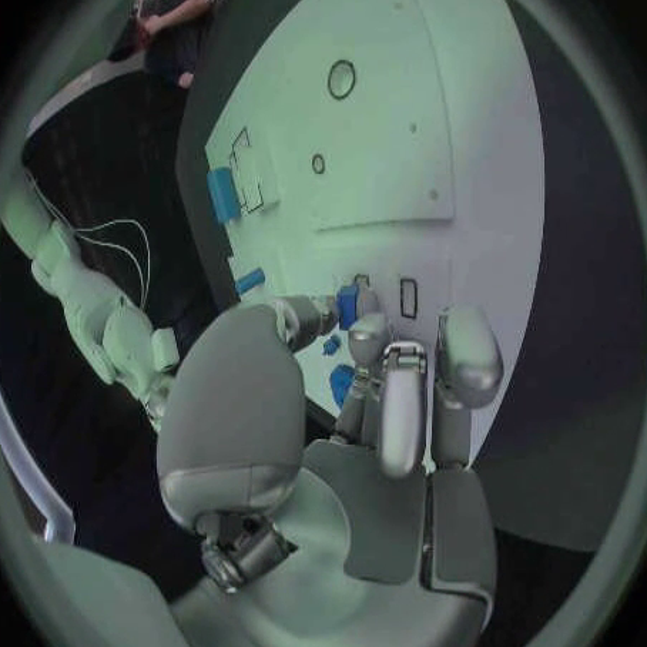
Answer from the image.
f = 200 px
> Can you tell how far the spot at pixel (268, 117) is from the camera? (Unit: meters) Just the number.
0.135
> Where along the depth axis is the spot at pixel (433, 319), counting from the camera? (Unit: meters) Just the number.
0.119
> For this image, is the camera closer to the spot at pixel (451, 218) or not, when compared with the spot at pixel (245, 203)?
yes
